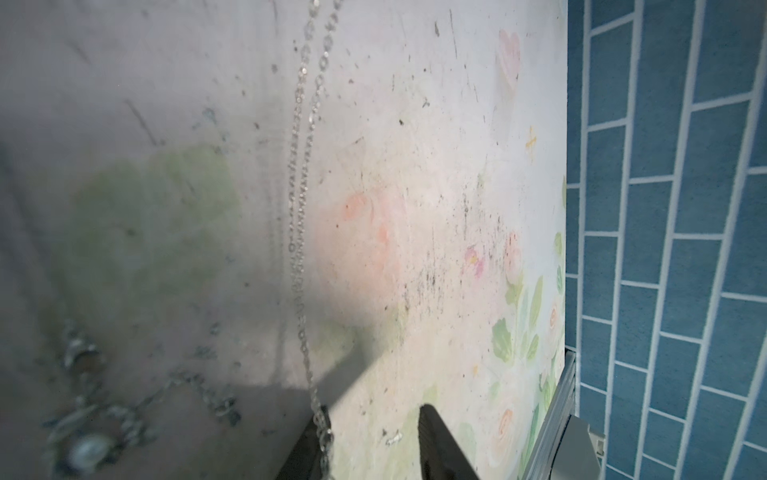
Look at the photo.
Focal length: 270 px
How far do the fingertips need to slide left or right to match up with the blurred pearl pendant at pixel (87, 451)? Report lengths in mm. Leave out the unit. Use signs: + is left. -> 59
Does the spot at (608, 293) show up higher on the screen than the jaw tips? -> yes
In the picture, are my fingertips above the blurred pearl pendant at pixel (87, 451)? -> yes
